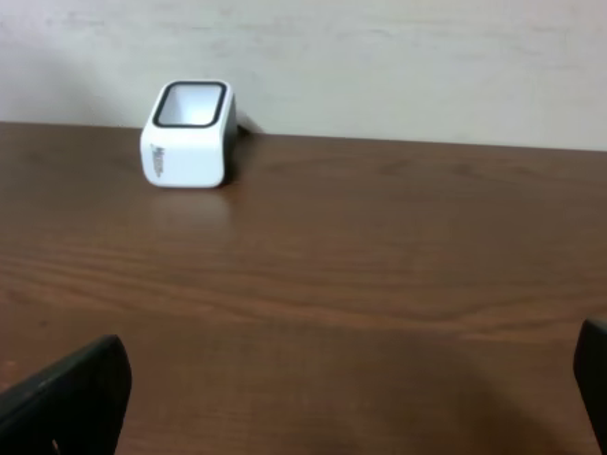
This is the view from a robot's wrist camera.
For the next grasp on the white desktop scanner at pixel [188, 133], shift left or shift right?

The white desktop scanner at pixel [188, 133] lies to the gripper's left.

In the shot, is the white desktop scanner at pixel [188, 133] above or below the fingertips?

In the shot, the white desktop scanner at pixel [188, 133] is above the fingertips.

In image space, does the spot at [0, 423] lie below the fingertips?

Yes.

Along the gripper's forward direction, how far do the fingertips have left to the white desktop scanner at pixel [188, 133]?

The forward distance from the fingertips along the gripper's pointing direction to the white desktop scanner at pixel [188, 133] is 15.0 inches.

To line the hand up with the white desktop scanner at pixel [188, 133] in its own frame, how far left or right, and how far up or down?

Aligning the claw with the white desktop scanner at pixel [188, 133] in the tool frame takes 6.4 inches left and 2.0 inches down.

